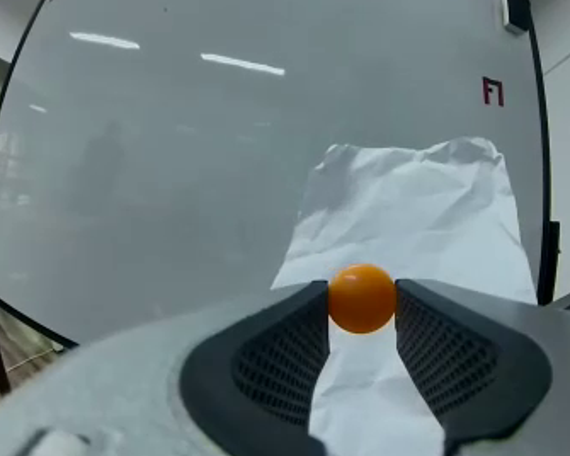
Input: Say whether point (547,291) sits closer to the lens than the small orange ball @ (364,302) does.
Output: No
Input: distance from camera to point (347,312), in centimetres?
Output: 11.3 cm
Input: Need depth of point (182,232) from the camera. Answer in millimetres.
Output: 397 mm
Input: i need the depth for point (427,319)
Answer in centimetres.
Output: 7.9 cm
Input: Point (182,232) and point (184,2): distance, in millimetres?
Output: 402 mm
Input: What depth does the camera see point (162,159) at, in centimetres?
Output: 38.9 cm
